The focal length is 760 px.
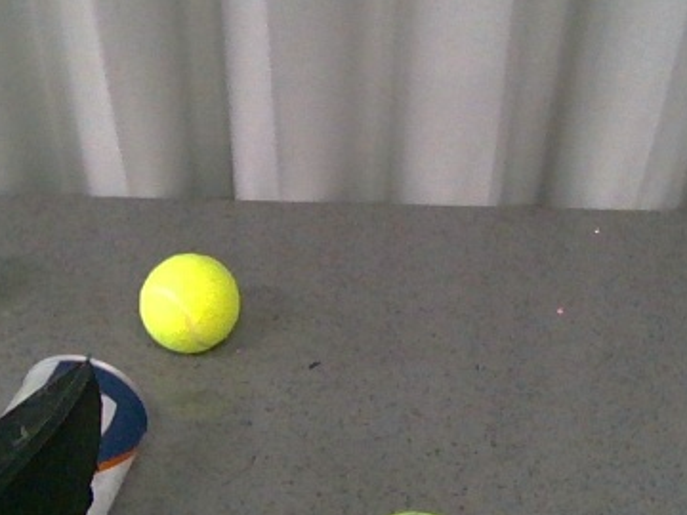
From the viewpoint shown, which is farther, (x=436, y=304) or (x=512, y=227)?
(x=512, y=227)

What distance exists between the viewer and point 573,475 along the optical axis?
0.449 meters

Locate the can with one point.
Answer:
(105, 439)

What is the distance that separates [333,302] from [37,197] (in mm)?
318

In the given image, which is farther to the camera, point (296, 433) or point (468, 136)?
point (468, 136)

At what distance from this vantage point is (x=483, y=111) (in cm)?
66.8

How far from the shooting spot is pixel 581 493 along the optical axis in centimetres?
43.9

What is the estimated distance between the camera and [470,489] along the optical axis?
1.443 ft

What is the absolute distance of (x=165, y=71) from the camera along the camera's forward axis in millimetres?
666

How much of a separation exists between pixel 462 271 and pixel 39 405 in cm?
55.3

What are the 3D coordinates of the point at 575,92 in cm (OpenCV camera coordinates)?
(21.2, -15.1, 68.5)

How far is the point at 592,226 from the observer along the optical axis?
69.1 cm

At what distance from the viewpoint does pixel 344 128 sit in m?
0.700

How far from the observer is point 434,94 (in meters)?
0.668

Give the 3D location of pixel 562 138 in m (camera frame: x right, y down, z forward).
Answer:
(0.207, -0.113, 0.714)

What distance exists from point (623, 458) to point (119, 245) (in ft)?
1.394

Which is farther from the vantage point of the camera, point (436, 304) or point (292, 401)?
point (436, 304)

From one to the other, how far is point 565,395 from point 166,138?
418mm
